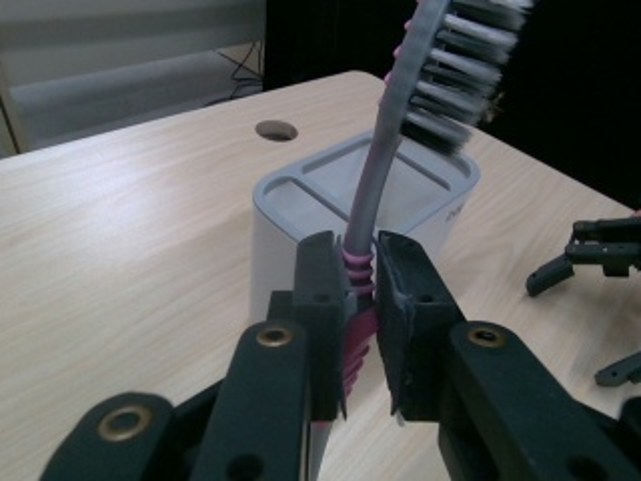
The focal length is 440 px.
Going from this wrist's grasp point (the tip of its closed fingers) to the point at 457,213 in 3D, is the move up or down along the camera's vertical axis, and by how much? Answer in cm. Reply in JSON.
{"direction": "up", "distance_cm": 2.5}

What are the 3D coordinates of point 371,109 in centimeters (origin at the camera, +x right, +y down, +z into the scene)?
(6.9, -17.8, 58.9)

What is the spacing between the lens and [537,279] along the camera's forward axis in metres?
0.353

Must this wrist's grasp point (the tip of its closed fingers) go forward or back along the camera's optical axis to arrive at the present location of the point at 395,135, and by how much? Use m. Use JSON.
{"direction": "back", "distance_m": 0.026}

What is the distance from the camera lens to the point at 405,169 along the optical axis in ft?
0.954

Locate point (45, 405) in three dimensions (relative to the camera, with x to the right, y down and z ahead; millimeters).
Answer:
(-154, 92, 239)

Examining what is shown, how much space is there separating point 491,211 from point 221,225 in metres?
0.278

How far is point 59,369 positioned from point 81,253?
0.098 meters

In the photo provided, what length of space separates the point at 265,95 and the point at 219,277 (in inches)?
12.65

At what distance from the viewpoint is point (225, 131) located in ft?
1.581

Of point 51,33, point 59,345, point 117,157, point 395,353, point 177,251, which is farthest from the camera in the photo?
point 51,33

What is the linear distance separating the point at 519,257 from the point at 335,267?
0.365 m

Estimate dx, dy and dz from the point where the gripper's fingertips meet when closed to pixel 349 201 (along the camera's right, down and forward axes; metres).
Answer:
(0.013, -0.036, 0.206)

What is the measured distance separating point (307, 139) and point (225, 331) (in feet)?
0.911

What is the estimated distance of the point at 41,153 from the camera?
400mm

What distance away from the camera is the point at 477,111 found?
0.082 metres

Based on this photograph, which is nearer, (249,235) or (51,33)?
(249,235)

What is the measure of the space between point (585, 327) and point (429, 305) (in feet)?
1.139

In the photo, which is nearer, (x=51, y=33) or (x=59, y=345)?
(x=59, y=345)

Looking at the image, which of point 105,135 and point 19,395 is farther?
point 105,135

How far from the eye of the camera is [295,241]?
0.683 ft

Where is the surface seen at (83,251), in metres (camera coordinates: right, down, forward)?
(-0.178, 0.008, 0.323)

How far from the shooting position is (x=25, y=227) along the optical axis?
331 millimetres

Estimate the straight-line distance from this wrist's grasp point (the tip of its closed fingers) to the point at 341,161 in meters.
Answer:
0.181

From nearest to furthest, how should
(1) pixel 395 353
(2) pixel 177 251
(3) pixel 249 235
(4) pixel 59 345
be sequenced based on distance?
(1) pixel 395 353
(4) pixel 59 345
(2) pixel 177 251
(3) pixel 249 235

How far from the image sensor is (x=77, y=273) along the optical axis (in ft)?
1.011

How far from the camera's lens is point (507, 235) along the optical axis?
429 millimetres
